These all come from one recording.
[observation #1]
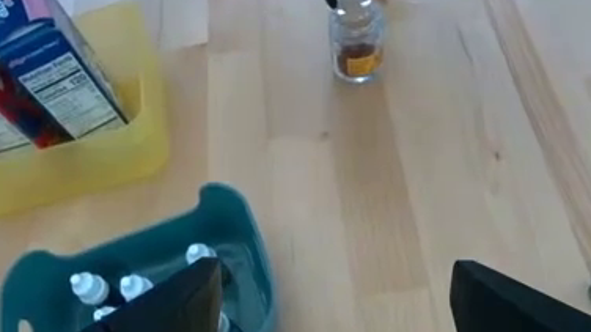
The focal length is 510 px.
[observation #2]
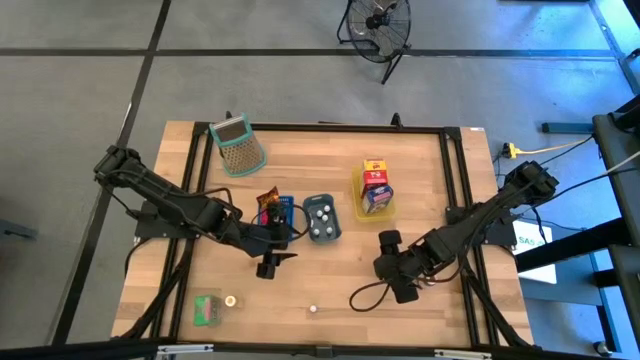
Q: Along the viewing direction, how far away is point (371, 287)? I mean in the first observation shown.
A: 0.318 meters
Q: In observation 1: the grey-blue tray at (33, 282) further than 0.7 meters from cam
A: no
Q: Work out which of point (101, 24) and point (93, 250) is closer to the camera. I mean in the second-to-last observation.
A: point (93, 250)
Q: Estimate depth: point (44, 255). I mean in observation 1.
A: 0.305 meters
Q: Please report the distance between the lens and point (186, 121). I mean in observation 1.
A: 0.412 meters
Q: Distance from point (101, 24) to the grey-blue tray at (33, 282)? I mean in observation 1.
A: 0.206 meters
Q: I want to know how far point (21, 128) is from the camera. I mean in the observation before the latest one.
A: 0.354 meters
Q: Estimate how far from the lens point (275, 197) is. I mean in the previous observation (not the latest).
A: 0.363 meters
